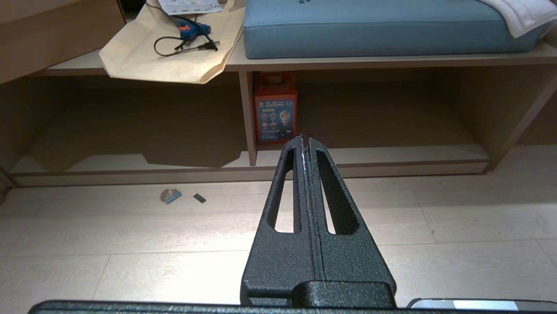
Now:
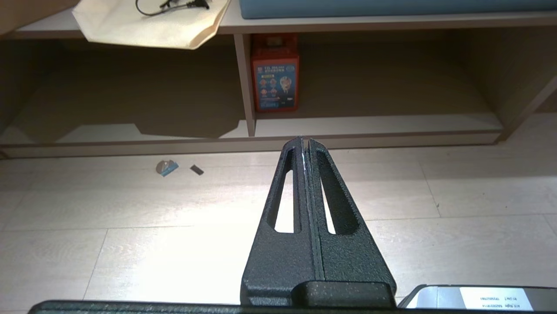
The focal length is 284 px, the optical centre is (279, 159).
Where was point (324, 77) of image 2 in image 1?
[321, 112]
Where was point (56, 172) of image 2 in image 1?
[63, 199]
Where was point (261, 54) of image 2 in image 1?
[262, 90]
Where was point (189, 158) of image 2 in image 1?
[193, 186]
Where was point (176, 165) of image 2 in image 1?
[179, 194]
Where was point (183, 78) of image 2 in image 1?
[190, 113]
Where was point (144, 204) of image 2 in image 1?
[147, 231]
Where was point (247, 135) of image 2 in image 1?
[248, 165]
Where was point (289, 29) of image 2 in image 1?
[287, 68]
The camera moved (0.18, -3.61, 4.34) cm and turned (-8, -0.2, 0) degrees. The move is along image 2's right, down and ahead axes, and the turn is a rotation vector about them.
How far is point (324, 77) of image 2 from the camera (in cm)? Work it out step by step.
In image 1: (321, 112)
Lens distortion: small
Without the rotation = (321, 112) rotated by (8, 0.2, 0) degrees = (323, 70)
Disparity in y = 70 - 77 = -7 px, too small to triangulate
Depth by eye ~ 102.5 cm
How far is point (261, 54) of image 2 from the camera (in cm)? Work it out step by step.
In image 1: (262, 90)
Lens distortion: small
Without the rotation = (262, 90) rotated by (8, 0.2, 0) degrees = (262, 46)
Disparity in y = 46 - 54 = -8 px, too small to triangulate
Depth by eye ~ 79.6 cm
